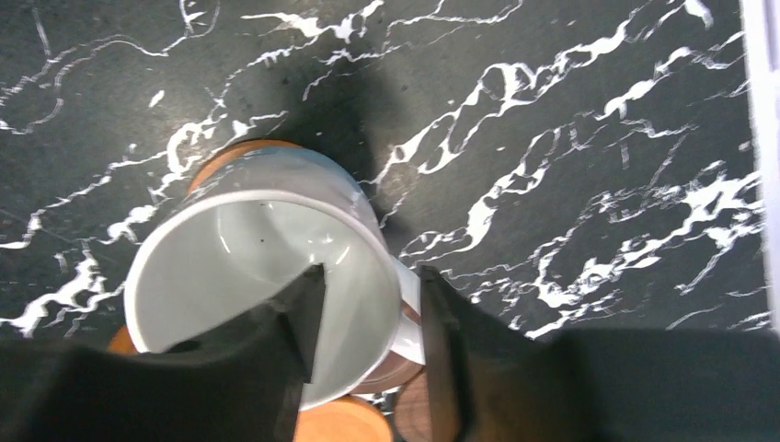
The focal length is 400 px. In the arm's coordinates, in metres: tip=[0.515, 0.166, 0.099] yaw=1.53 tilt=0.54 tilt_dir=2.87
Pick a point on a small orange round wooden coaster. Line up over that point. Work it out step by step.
Small orange round wooden coaster: at (345, 421)
Spot straight below the gripper: (369, 272)
Error right in the image ≈ -0.011 m
Error up in the image ≈ -0.156 m
Image right, in the arm's axes = (cos(yaw), sin(yaw)) = (cos(1.53), sin(1.53)) = (0.041, 0.999)
Image up, in the arm's axes = (-sin(yaw), cos(yaw)) = (-0.999, 0.041)
Move = error right * image right + error up * image up = -0.011 * (0.041, 0.999) + (-0.156) * (-0.999, 0.041) = (0.155, -0.017) m
Goal = tip + move = (0.515, 0.166) + (0.155, -0.017) = (0.670, 0.149) m
Distance to move = sqrt(0.155^2 + (-0.017)^2) = 0.156 m
Lined up before the move (within 0.02 m)? 0.156 >= 0.02, so no
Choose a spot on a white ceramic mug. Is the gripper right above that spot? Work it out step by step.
White ceramic mug: at (277, 216)
Spot straight below the gripper: (369, 272)
Error right in the image ≈ -0.042 m
Error up in the image ≈ -0.003 m
Image right, in the arm's axes = (cos(yaw), sin(yaw)) = (cos(1.53), sin(1.53)) = (0.041, 0.999)
Image up, in the arm's axes = (-sin(yaw), cos(yaw)) = (-0.999, 0.041)
Move = error right * image right + error up * image up = -0.042 * (0.041, 0.999) + (-0.003) * (-0.999, 0.041) = (0.001, -0.042) m
Goal = tip + move = (0.515, 0.166) + (0.001, -0.042) = (0.516, 0.124) m
Distance to move = sqrt(0.001^2 + (-0.042)^2) = 0.042 m
Lined up (within 0.02 m)? 0.042 >= 0.02, so no
